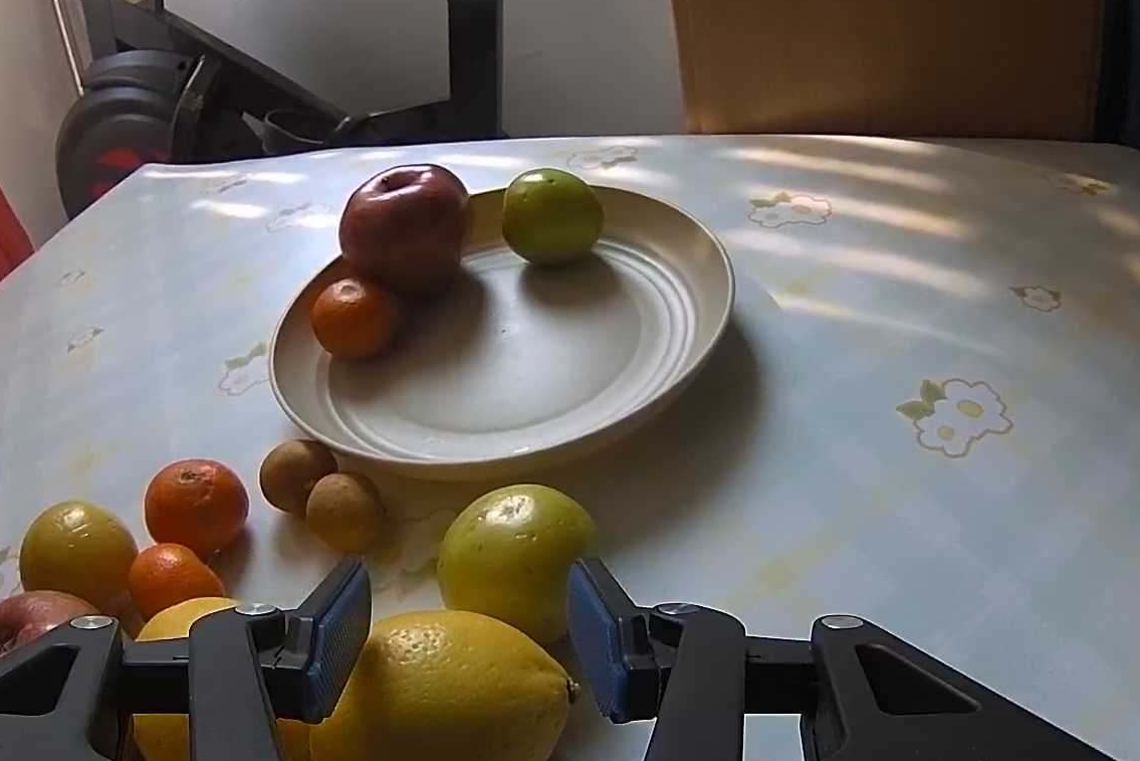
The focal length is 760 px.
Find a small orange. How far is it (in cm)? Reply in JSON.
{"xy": [354, 316], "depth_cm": 32.0}
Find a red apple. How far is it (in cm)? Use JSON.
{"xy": [404, 224], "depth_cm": 32.4}
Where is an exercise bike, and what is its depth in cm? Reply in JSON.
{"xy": [170, 92], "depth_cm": 96.7}
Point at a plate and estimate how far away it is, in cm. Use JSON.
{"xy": [527, 365], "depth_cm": 30.8}
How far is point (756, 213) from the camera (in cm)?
36.8
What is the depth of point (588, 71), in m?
1.072
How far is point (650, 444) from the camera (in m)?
0.265
